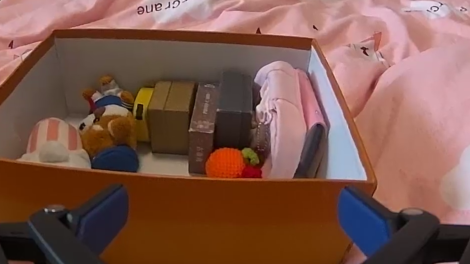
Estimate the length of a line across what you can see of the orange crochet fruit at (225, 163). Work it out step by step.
Actual size ≈ 3.8 cm
Edges: (205, 163), (245, 163)
Size in pixels = 245 - 205 = 40 px
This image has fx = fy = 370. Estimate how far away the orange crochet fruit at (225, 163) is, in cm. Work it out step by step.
Depth = focal length * actual size / size in pixels = 370 * 3.8 / 40 = 35.1 cm
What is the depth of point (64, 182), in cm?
21.6
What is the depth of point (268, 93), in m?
0.366
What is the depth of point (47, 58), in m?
0.378
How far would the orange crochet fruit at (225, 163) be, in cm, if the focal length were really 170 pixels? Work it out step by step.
Depth = focal length * actual size / size in pixels = 170 * 3.8 / 40 = 16.1 cm
